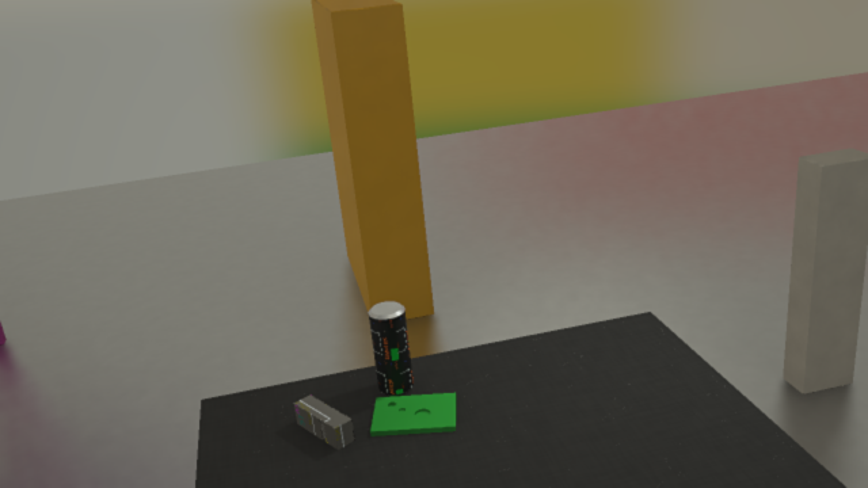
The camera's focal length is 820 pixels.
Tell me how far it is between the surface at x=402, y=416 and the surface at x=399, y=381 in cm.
6.9 centimetres
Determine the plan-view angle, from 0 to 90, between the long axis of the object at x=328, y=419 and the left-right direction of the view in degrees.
47°
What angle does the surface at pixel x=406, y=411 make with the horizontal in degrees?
1°
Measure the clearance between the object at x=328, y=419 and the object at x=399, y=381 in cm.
9.8 centimetres
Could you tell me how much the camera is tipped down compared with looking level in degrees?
22°
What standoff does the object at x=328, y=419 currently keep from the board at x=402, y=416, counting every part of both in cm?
2.2 centimetres
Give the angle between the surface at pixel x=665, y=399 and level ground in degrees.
0°
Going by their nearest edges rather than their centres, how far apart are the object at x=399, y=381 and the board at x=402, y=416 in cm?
1.0 centimetres
